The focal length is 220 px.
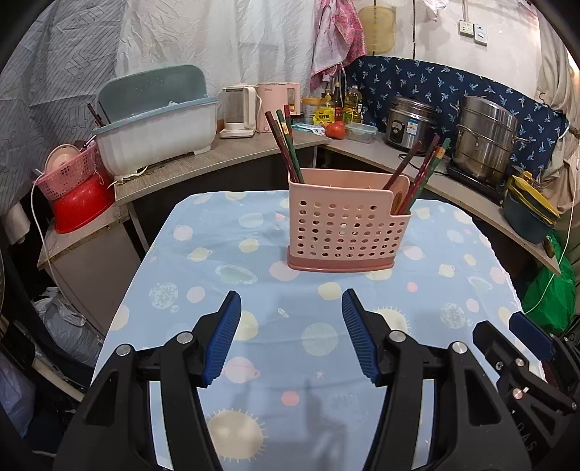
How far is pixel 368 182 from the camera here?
32.6cm

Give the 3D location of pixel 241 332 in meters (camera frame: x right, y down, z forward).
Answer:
(-0.064, 0.126, 0.267)

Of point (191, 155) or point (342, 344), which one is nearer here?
point (342, 344)

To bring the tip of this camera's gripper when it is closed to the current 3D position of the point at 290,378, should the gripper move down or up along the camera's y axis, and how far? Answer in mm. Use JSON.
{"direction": "down", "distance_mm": 131}

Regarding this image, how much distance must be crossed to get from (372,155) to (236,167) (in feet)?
1.741

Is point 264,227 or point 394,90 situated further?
point 394,90

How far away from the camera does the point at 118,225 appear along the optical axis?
49.7cm

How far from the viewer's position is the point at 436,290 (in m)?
0.313

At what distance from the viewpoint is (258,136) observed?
86.0cm

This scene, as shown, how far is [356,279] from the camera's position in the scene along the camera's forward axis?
342 millimetres

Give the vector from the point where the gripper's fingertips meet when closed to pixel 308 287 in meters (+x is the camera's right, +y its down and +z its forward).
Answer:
(0.027, 0.044, 0.199)

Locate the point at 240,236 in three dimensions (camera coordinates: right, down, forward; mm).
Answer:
(-93, 3, 410)

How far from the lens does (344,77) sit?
1.157 m

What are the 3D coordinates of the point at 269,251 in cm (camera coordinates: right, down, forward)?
(-3.6, 2.8, 38.8)

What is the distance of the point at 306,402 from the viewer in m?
0.196

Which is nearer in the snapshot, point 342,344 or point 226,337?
point 226,337

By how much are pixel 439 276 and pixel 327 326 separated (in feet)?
0.763

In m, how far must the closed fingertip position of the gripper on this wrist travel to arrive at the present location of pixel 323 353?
0.166

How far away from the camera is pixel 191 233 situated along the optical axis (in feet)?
1.367

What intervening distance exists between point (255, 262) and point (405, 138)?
92.5 cm

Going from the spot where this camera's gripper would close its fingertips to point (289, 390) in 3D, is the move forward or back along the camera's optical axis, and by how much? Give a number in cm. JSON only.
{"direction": "forward", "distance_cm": 7.7}

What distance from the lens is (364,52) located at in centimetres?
100.3

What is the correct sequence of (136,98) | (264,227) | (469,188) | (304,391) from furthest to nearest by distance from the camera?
(469,188), (136,98), (264,227), (304,391)

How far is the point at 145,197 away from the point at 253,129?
52.6cm

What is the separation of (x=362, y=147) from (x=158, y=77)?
863 millimetres

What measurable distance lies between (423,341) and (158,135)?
0.758 metres

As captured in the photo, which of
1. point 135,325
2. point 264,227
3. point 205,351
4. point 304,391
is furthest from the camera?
point 264,227
